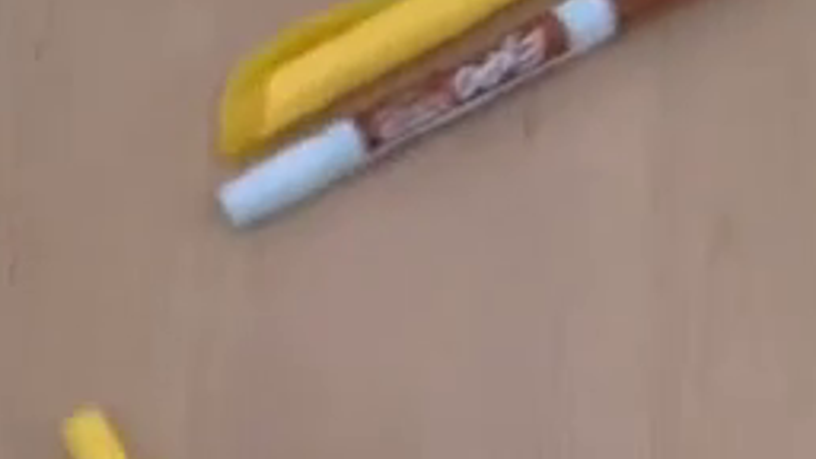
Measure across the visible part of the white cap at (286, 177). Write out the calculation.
Real size ~ 3.0 cm
Opposite edges: (228, 213), (360, 134)
Size in the image = sqrt((360 - 228)**2 + (213 - 134)**2) = 154 px
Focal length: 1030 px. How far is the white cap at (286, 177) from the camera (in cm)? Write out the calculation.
Distance = focal length * real size / size in the image = 1030 * 3.0 / 154 = 20.1 cm
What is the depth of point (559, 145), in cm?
21.6
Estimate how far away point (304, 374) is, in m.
0.205
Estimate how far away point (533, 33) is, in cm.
21.0
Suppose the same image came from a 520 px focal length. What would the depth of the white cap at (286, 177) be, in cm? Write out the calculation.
Distance = focal length * real size / size in the image = 520 * 3.0 / 154 = 10.1 cm
